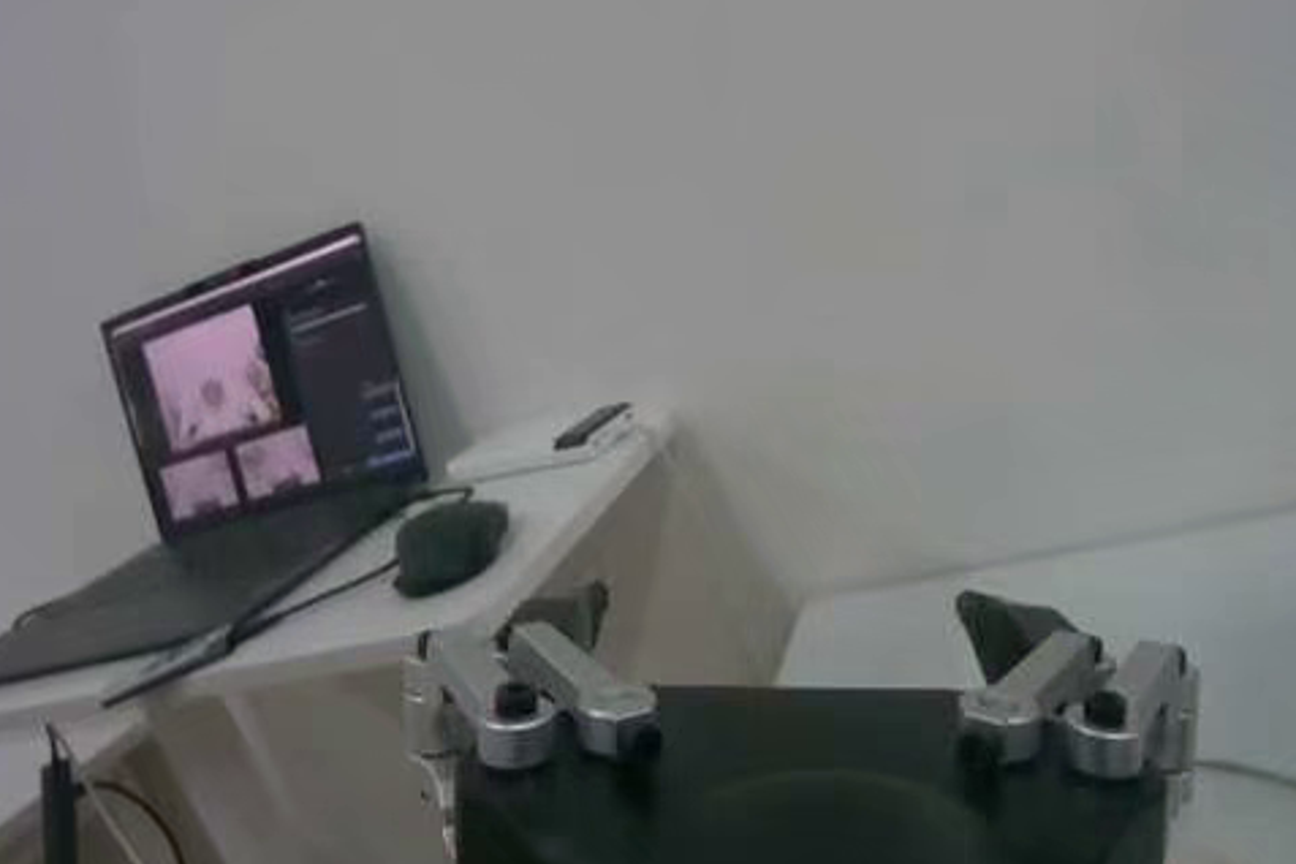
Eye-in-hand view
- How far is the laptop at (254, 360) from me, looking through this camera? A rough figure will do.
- About 35 in
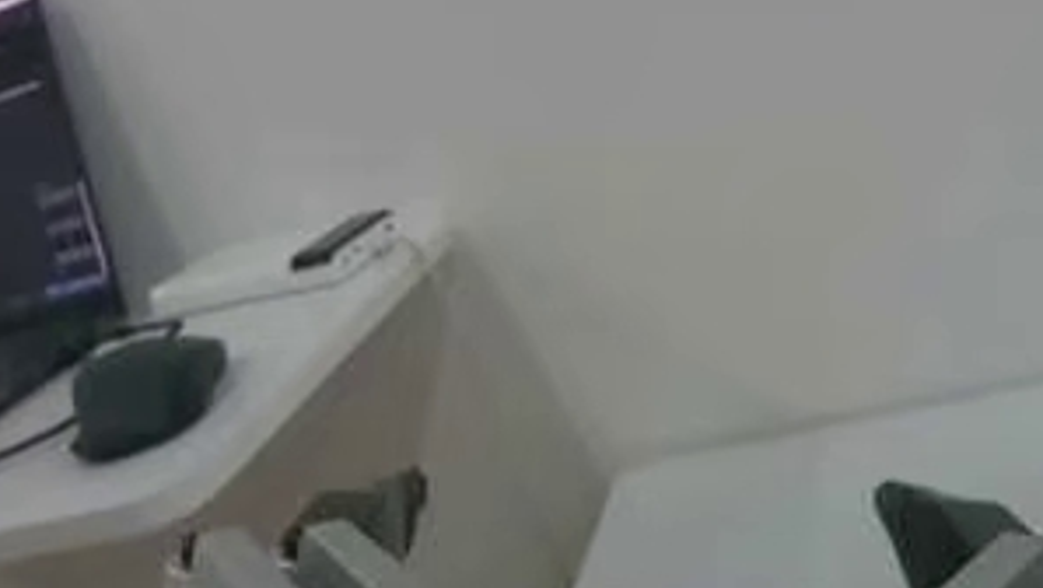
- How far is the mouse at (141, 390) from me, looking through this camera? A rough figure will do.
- About 22 in
